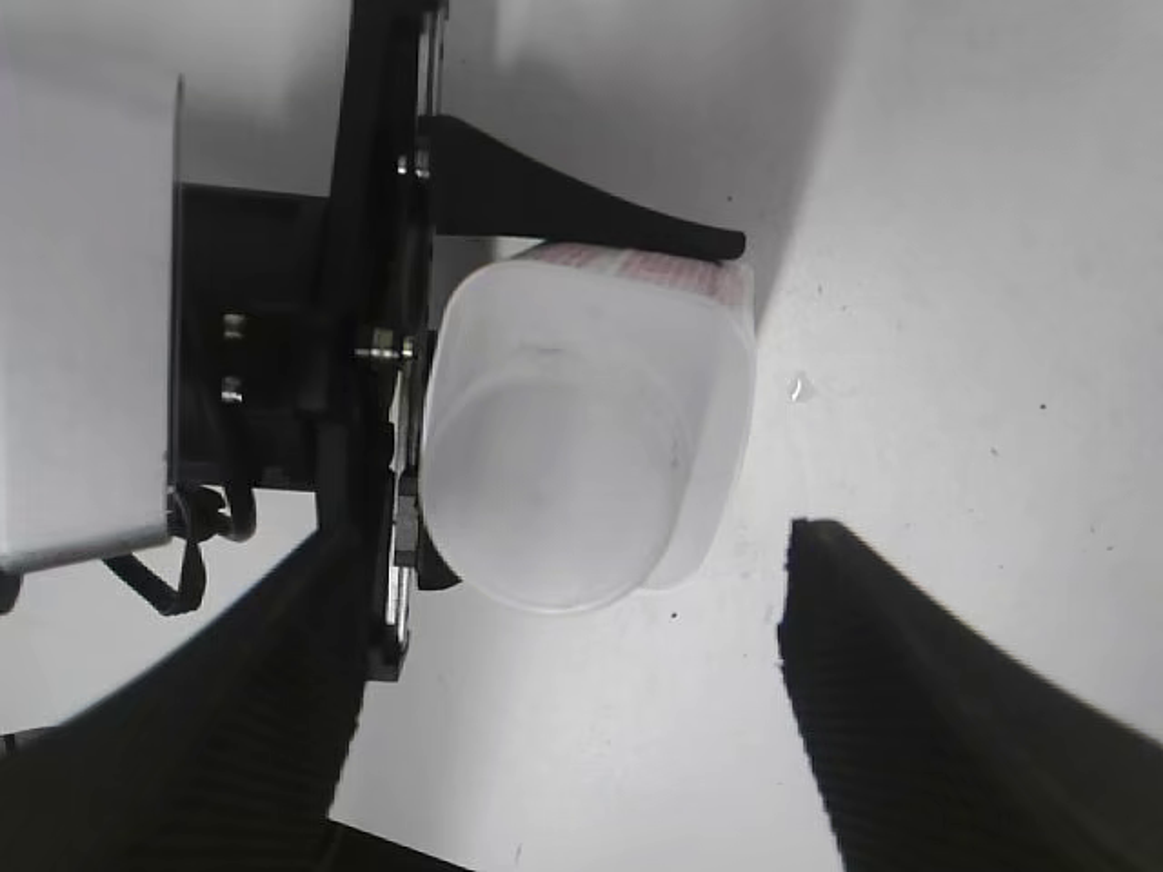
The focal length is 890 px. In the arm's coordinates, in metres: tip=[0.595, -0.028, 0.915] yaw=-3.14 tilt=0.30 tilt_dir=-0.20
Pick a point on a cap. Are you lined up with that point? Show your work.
Cap: at (555, 478)
Where the gripper would land: (596, 552)
Error right in the image ~ -0.006 m
Error up in the image ~ 0.010 m
Image right, in the arm's axes = (cos(yaw), sin(yaw)) = (cos(-3.14), sin(-3.14)) = (-1.000, -0.002)
Image up, in the arm's axes = (-sin(yaw), cos(yaw)) = (0.002, -1.000)
Move = error right * image right + error up * image up = -0.006 * (-1.000, -0.002) + 0.010 * (0.002, -1.000) = (0.006, -0.010) m
Goal = tip + move = (0.595, -0.028) + (0.006, -0.010) = (0.601, -0.038) m
Distance to move = sqrt(0.006**2 + (-0.010)**2) = 0.012 m
Lined up (within 0.02 m)? 0.012 < 0.02, so yes
